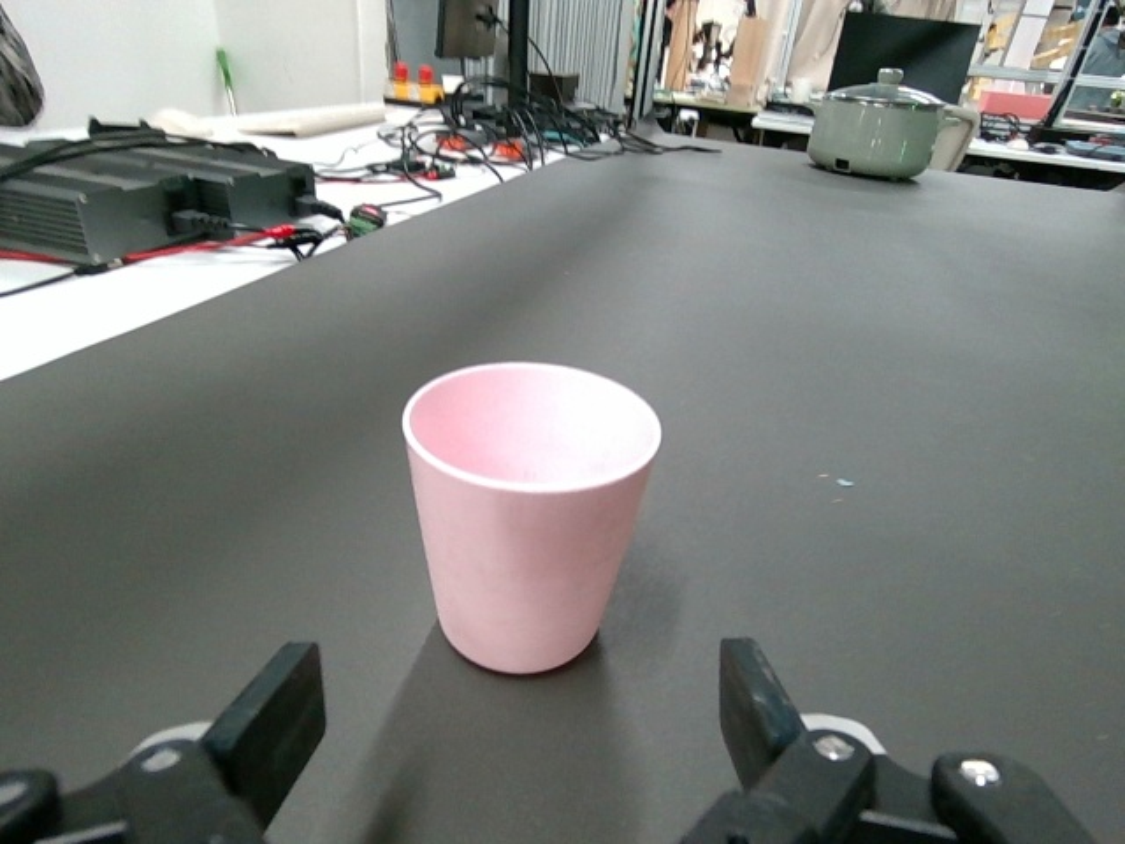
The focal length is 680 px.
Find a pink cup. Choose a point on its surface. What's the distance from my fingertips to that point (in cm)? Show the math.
Where the fingertips would meet: at (525, 687), depth ≈ 16.4 cm
Pink cup: at (529, 456), depth ≈ 24.3 cm
Forward = object depth − fingertip depth = 24.3 − 16.4 = 7.9 cm
Right of the fingertips ≈ -0.3 cm
Down from the fingertips ≈ -5.3 cm
Distance = √(forward² + right² + down²) = √(7.9² + (-0.3)² + (-5.3)²) = 9.5 cm
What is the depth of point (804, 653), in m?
0.240
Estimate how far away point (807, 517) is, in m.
0.312
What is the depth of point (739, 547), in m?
0.290
